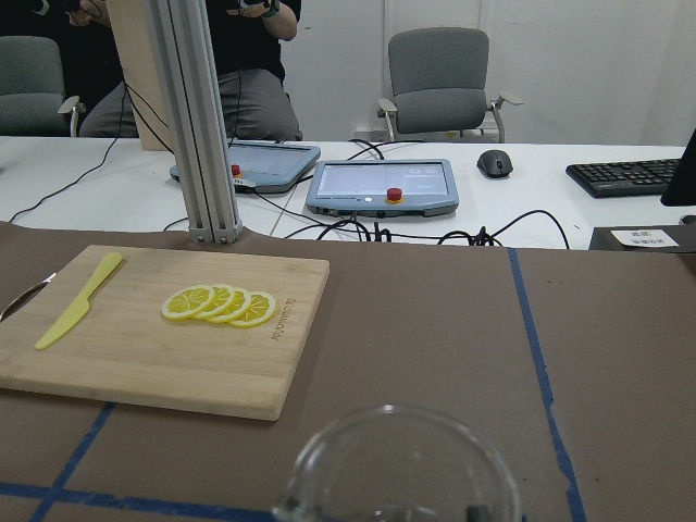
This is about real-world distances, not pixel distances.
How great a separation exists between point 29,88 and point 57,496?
255.0 cm

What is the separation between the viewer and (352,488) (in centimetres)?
38.5

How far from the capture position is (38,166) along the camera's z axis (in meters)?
1.264

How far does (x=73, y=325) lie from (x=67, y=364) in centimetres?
6.0

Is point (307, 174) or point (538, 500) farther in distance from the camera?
point (307, 174)

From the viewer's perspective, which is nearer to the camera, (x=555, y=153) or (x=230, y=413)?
(x=230, y=413)

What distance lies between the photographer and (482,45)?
7.079ft

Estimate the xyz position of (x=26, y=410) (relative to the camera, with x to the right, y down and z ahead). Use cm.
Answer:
(-29.6, 13.9, 45.9)

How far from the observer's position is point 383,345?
1.712 feet

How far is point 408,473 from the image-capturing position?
39.6 centimetres

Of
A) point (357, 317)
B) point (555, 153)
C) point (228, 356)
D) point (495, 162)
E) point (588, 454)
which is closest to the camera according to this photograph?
point (588, 454)

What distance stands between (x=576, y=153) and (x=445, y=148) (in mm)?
316

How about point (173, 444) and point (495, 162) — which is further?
point (495, 162)

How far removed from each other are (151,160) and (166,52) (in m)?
0.772

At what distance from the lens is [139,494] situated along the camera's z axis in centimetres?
38.7

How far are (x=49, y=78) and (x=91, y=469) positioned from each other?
2.509 m

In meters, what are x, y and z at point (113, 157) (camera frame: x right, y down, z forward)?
(-0.610, -0.264, 1.300)

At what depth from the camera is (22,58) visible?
2.297 m

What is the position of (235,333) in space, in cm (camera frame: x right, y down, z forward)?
(-11.7, 7.6, 51.6)

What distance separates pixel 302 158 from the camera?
3.827 ft

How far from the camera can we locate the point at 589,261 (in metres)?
0.641

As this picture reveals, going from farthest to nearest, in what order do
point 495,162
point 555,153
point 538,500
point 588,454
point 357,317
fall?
point 555,153 → point 495,162 → point 357,317 → point 588,454 → point 538,500

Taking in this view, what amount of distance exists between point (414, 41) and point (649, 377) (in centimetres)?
194.9
